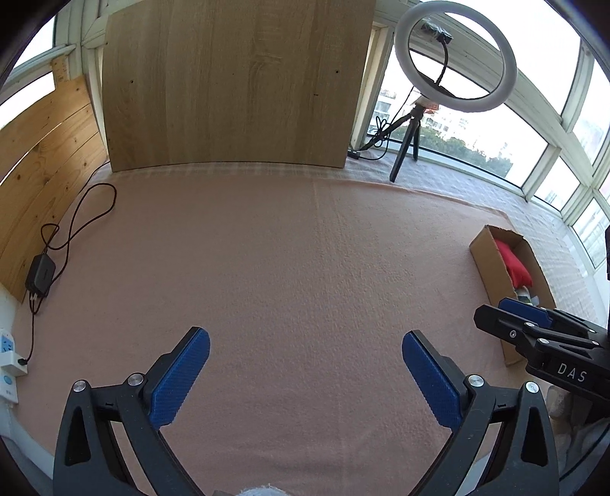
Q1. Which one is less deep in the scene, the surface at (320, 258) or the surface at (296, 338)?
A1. Should be the surface at (296, 338).

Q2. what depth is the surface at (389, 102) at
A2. About 46.6 centimetres from the camera.

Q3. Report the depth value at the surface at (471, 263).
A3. It's 36.8 centimetres away.

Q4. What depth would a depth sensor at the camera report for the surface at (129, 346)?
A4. It's 20.7 centimetres away.

